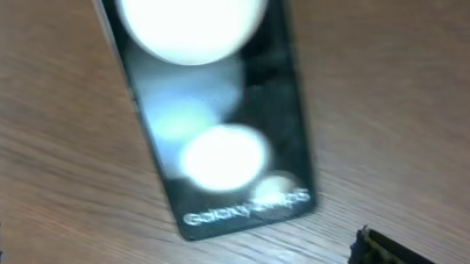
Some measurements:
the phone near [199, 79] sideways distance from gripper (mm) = 8 right
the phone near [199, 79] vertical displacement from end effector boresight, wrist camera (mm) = 15 up
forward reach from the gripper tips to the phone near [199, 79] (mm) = 80
